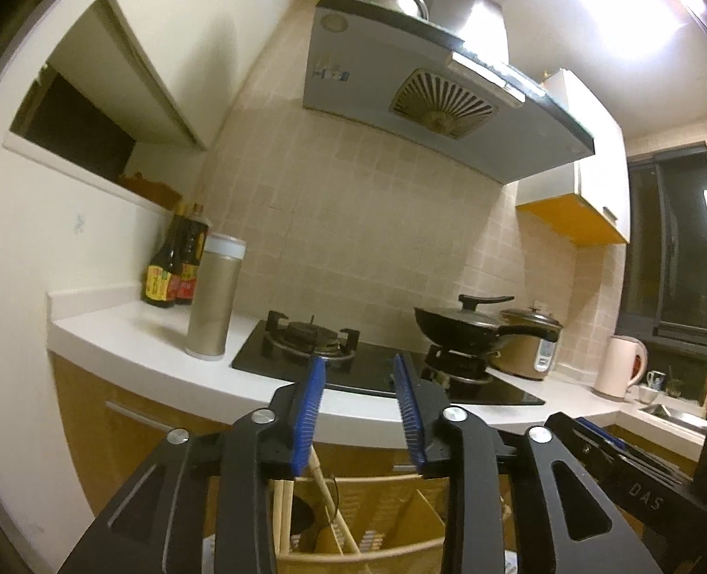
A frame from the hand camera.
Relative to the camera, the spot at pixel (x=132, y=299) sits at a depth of 22 inches.
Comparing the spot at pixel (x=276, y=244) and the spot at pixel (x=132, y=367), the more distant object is the spot at pixel (x=276, y=244).
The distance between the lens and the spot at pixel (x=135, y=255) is 22 inches.
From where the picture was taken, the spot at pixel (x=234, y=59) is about 26 inches away.
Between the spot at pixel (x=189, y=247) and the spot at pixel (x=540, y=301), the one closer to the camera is the spot at pixel (x=189, y=247).
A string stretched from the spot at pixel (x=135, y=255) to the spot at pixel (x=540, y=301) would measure 61 inches.
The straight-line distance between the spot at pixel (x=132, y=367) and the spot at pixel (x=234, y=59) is 37 inches.
